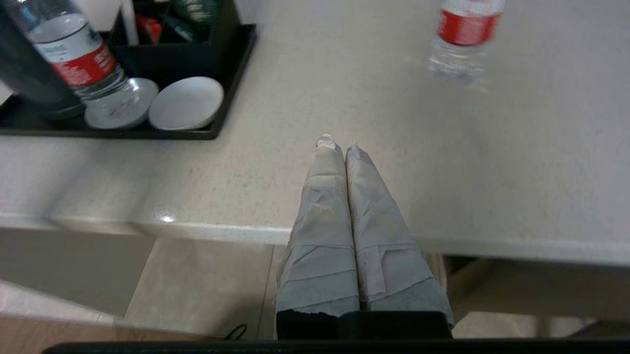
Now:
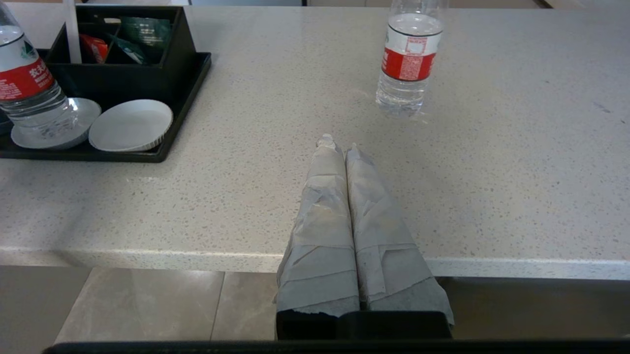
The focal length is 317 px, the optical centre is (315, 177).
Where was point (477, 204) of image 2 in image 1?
[541, 182]
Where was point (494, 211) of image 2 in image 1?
[561, 190]
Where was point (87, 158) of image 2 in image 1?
[150, 136]
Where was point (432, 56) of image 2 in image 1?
[497, 15]
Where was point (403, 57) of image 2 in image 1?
[463, 19]
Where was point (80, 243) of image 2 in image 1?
[150, 216]
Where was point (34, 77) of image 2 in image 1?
[100, 62]
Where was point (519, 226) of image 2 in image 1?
[589, 207]
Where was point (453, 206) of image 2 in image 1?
[513, 184]
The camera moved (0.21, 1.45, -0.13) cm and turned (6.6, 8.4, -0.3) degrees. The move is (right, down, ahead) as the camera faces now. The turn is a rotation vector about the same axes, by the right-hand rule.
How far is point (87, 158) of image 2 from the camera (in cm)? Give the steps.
Same point in image 1: (150, 136)
Lens distortion: small
With the camera's turn undone = (150, 136) rotated by (-6.6, -8.4, 0.3) degrees = (88, 170)
Shift in y = 170 - 158 = 12 px
Pixels from centre = 170 - 177 = -7 px
Depth = (focal length × move down - pixels from centre × move ahead) / shift = (317 × 1.45 - (-7) × (-0.13)) / 12 = (459.65 - 0.91) / 12 = 458.74 / 12 = 38.2 cm
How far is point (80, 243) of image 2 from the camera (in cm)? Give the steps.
Same point in image 1: (150, 216)
Lens distortion: small
With the camera's turn undone = (150, 216) rotated by (-6.6, -8.4, 0.3) degrees = (80, 258)
Shift in y = 258 - 243 = 15 px
Pixels from centre = 258 - 177 = 81 px
Depth = (focal length × move down - pixels from centre × move ahead) / shift = (317 × 1.45 - 81 × (-0.13)) / 15 = (459.65 - (-10.53)) / 15 = 470.18 / 15 = 31.3 cm
